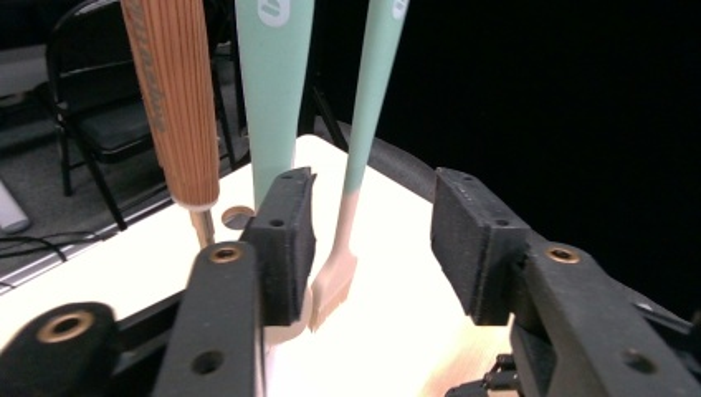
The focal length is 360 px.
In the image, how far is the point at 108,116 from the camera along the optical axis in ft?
3.203

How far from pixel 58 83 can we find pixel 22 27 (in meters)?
0.814

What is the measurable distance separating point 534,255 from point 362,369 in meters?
0.363

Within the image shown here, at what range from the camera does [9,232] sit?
113.0cm

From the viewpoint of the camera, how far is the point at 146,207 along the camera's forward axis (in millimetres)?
1344

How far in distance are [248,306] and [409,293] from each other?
446mm

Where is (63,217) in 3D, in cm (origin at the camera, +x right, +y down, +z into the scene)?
(-98.3, 6.4, 121.9)

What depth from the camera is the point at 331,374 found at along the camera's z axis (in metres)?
0.378

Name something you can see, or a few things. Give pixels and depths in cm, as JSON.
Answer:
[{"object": "broad teal handle", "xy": [273, 81], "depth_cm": 9.3}]

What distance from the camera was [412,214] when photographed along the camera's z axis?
0.594 metres

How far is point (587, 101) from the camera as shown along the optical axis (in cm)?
100.5

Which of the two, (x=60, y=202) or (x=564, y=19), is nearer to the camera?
(x=564, y=19)

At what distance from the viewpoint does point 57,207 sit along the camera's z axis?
4.077 feet

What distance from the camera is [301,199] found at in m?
0.088

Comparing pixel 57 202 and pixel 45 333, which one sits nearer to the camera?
pixel 45 333

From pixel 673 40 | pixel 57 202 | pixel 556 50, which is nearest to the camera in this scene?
pixel 673 40

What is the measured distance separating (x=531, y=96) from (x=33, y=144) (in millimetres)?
1874

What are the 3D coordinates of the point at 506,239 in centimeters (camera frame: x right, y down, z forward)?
(3.5, 0.9, 8.1)
